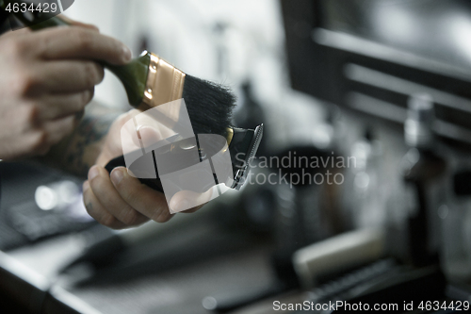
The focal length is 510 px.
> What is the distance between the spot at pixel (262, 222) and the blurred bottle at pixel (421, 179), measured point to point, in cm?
23.1
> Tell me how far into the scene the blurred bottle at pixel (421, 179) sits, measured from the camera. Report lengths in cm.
57.3
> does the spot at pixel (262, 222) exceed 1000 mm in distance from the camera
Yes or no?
no
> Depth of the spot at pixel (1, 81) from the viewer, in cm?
28.1
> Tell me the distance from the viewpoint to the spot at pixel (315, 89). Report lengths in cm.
76.4
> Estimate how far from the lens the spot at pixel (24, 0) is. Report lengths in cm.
28.9
